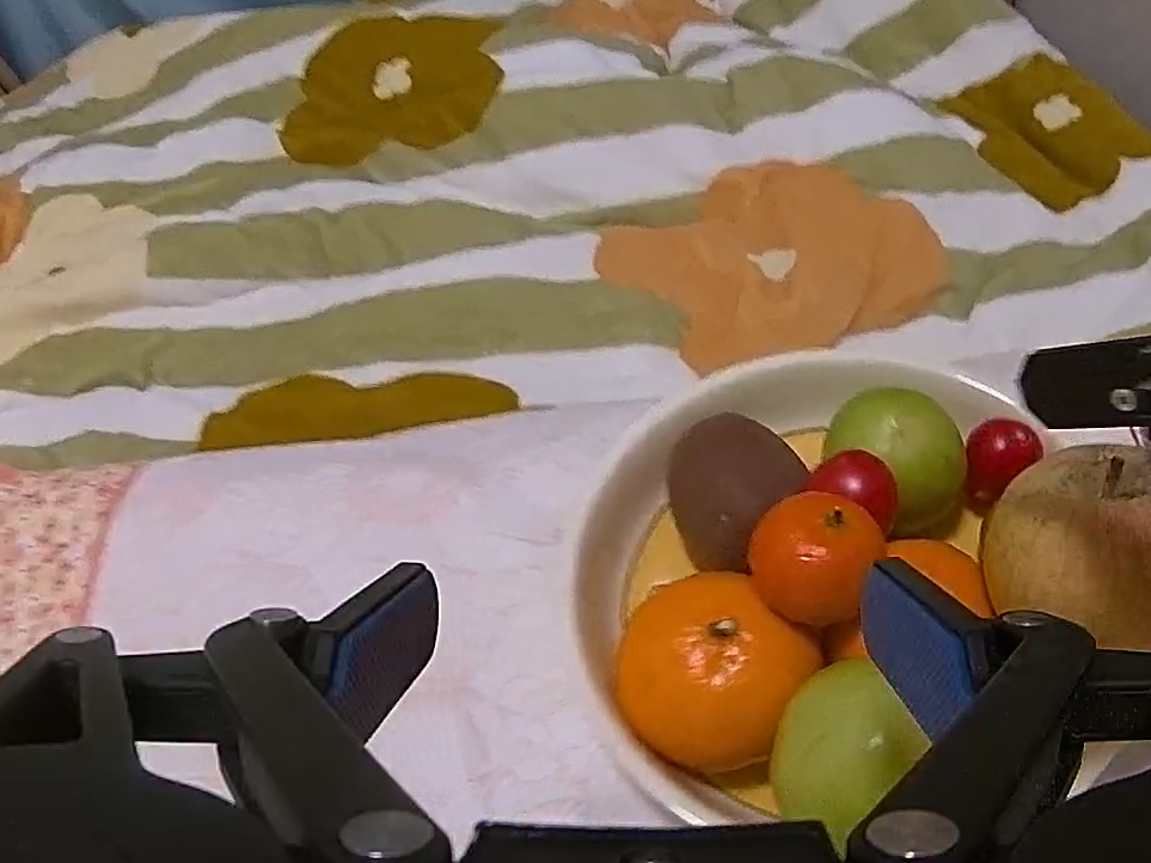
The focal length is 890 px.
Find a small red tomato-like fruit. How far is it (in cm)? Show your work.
Position in the image: (855, 476)
Edges: (823, 461), (898, 502)
Size in the image = sqrt((898 - 823)^2 + (502 - 461)^2) = 85 px
Physical size: about 2.7 cm
Depth = focal length * physical size / size in the image = 890 * 2.7 / 85 = 28.3 cm
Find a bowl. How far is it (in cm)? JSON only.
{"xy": [788, 395], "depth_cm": 33.8}
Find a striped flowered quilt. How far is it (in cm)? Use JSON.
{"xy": [636, 173], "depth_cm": 77.2}
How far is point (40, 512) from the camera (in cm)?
34.3
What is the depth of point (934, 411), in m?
0.295
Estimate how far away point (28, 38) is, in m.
1.206
